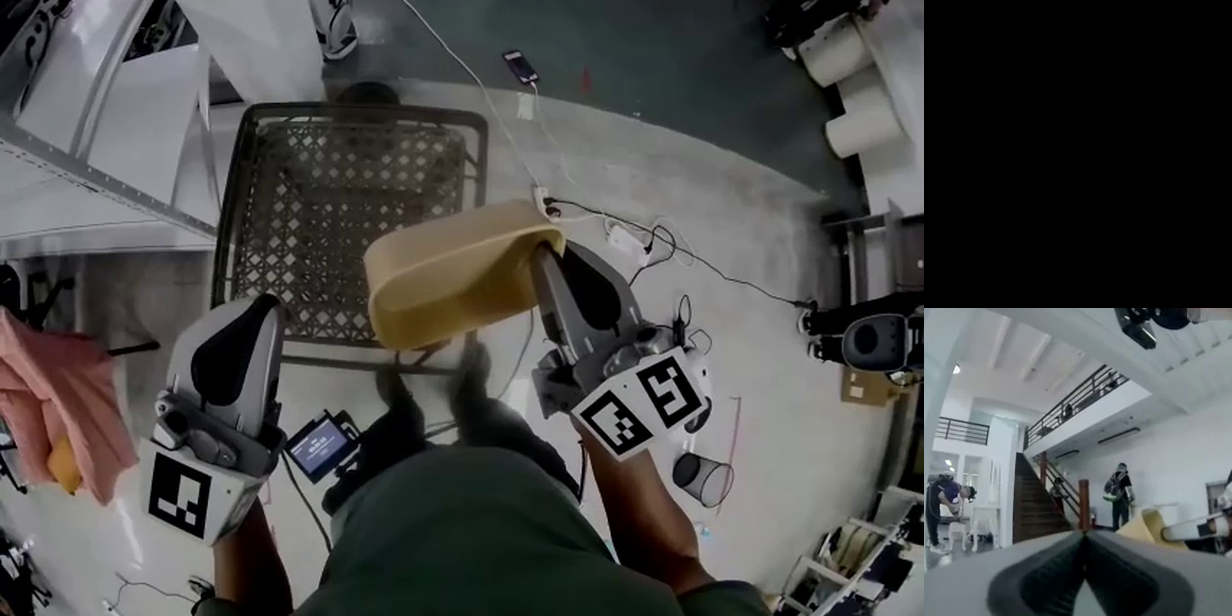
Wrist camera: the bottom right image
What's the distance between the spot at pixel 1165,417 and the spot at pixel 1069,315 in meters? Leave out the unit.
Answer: 2.98
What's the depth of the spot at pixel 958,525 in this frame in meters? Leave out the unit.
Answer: 2.34
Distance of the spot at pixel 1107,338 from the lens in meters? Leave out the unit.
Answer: 1.44
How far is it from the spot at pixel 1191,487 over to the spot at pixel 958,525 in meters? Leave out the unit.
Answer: 4.15
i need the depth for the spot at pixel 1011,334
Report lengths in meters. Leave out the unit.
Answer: 4.55
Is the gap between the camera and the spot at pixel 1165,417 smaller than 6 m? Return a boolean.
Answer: true
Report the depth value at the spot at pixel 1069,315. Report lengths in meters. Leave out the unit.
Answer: 1.17
